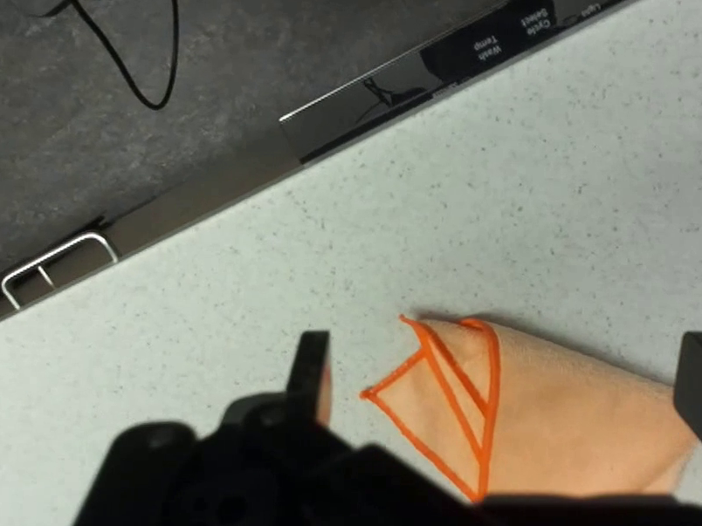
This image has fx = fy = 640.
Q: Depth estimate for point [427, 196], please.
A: The camera is 34 cm from point [427, 196].
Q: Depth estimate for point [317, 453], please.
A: The camera is 10 cm from point [317, 453].
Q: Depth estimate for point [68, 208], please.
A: The camera is 138 cm from point [68, 208].
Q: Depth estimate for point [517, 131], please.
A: The camera is 33 cm from point [517, 131].
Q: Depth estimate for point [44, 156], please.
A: The camera is 134 cm from point [44, 156].
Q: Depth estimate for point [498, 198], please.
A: The camera is 34 cm from point [498, 198].
